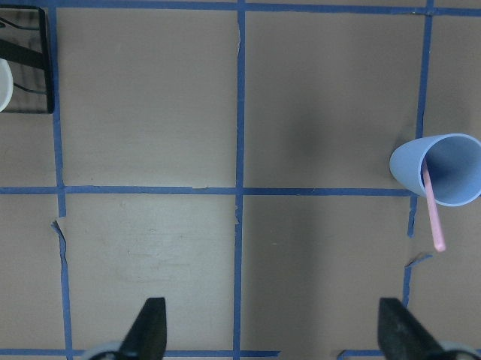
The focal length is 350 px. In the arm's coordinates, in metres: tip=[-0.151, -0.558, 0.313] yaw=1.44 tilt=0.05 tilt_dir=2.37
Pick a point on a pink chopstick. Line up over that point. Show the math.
Pink chopstick: at (438, 236)
Going straight down, the gripper lands at: (247, 205)
Gap right in the image ≈ 0.194 m
Gap up in the image ≈ -0.021 m
Image right, in the arm's axes = (cos(yaw), sin(yaw)) = (cos(1.44), sin(1.44)) = (0.130, 0.991)
Image up, in the arm's axes = (-sin(yaw), cos(yaw)) = (-0.991, 0.130)
Move = gap right * image right + gap up * image up = 0.194 * (0.130, 0.991) + (-0.021) * (-0.991, 0.130) = (0.046, 0.190) m
New position = tip + move = (-0.151, -0.558) + (0.046, 0.190) = (-0.105, -0.368) m
Distance to move = sqrt(0.046^2 + 0.190^2) = 0.195 m
Lined up already (within 0.02 m)? 0.195 >= 0.02, so no
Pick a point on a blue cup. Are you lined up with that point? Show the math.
Blue cup: at (452, 154)
Going straight down, the gripper lands at: (247, 205)
Gap right in the image ≈ 0.253 m
Gap up in the image ≈ 0.064 m
Image right, in the arm's axes = (cos(yaw), sin(yaw)) = (cos(1.44), sin(1.44)) = (0.130, 0.991)
Image up, in the arm's axes = (-sin(yaw), cos(yaw)) = (-0.991, 0.130)
Move = gap right * image right + gap up * image up = 0.253 * (0.130, 0.991) + 0.064 * (-0.991, 0.130) = (-0.031, 0.259) m
New position = tip + move = (-0.151, -0.558) + (-0.031, 0.259) = (-0.182, -0.299) m
Distance to move = sqrt((-0.031)^2 + 0.259^2) = 0.261 m
Lined up (within 0.02 m)? 0.261 >= 0.02, so no
